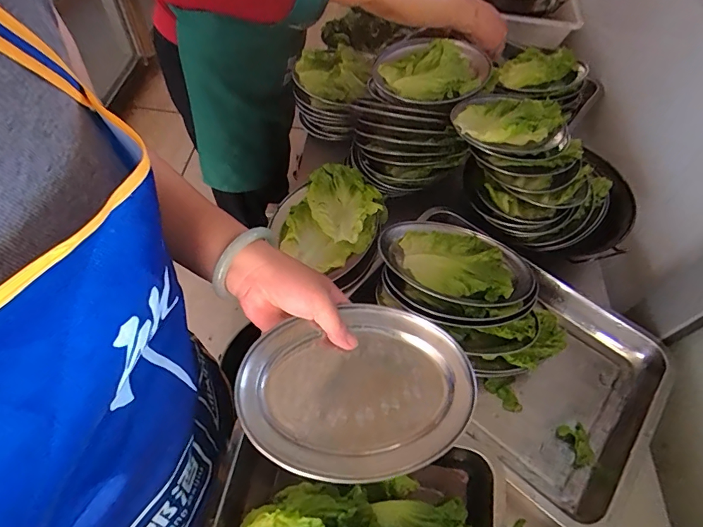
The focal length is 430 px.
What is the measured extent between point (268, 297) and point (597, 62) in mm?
1128

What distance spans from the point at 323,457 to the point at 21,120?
0.303m

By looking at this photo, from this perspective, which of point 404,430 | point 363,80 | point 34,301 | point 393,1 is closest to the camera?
point 34,301

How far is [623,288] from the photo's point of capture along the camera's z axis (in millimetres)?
691

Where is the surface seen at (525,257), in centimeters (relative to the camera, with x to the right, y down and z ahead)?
(25.6, -0.9, 63.2)

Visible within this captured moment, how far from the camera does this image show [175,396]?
31.6 centimetres

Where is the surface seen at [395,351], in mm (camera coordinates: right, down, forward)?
(43, 87, 422)

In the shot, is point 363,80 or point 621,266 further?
point 363,80

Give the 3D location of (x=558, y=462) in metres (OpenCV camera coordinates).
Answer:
(0.246, 0.236, 0.512)

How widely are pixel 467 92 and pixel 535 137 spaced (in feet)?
0.425

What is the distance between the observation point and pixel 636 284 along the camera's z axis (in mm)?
676

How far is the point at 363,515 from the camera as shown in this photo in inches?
16.59

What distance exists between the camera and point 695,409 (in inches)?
20.97

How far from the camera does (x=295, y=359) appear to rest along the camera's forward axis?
398mm

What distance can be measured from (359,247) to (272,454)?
0.322 meters

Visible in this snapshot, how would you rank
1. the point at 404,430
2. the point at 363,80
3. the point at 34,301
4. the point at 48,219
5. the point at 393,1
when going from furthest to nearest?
the point at 363,80 → the point at 393,1 → the point at 404,430 → the point at 48,219 → the point at 34,301

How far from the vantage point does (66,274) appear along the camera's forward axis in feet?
0.605

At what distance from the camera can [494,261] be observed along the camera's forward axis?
1.975ft

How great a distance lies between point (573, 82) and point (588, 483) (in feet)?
2.286

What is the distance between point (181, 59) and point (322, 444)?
0.768 meters

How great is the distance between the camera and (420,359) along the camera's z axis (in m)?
0.419

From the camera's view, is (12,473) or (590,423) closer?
(12,473)

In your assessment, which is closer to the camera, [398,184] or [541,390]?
[541,390]
